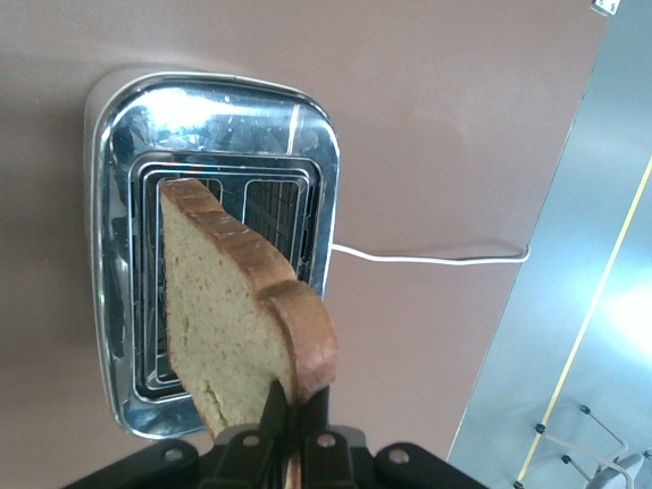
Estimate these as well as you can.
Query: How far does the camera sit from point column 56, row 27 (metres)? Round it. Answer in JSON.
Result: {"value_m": 0.35}
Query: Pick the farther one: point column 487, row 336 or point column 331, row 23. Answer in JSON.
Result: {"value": "point column 487, row 336"}
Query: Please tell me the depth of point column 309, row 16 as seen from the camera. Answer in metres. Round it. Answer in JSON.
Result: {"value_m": 0.44}
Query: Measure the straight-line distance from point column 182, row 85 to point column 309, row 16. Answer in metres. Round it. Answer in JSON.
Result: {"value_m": 0.25}
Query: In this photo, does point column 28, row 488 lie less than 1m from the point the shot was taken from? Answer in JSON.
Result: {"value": true}
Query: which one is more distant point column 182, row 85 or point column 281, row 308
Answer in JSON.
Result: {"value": "point column 182, row 85"}
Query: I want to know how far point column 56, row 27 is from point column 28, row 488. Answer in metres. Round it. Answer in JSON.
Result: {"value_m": 0.46}
